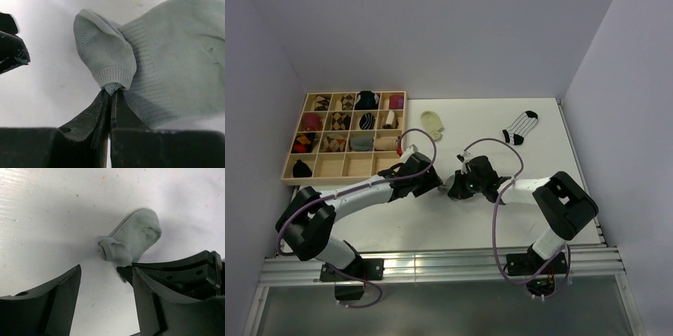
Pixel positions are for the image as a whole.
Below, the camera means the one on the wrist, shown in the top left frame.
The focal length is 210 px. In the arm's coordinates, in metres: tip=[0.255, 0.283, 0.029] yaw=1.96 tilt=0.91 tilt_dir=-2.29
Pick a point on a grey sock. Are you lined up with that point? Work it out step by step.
Grey sock: pixel (199, 47)
Where the gripper would land, going straight down: (124, 88)
Error right in the image ≈ 0.056 m
Error up in the image ≈ 0.032 m
Image right, in the arm's axes = (cos(yaw), sin(yaw)) = (cos(1.96), sin(1.96)) = (-0.379, 0.925)
Image up, in the arm's axes = (-sin(yaw), cos(yaw)) = (-0.925, -0.379)
Move = error right × image right + error up × image up = 0.056 × (-0.379, 0.925) + 0.032 × (-0.925, -0.379) = (-0.051, 0.040) m
New position = tip + move = (0.255, 0.283) + (-0.051, 0.040) = (0.204, 0.323) m
Distance to move = √((-0.051)² + 0.040²) = 0.065 m
Lined up (within 0.02 m)? 0.065 ≥ 0.02, so no
